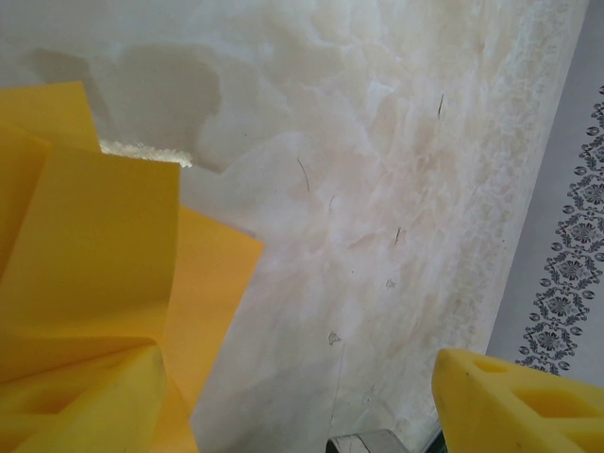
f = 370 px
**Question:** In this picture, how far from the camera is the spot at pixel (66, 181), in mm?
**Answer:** about 61 mm

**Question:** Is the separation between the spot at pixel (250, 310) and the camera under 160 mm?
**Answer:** yes

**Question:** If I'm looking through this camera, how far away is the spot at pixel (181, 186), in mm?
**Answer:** about 91 mm

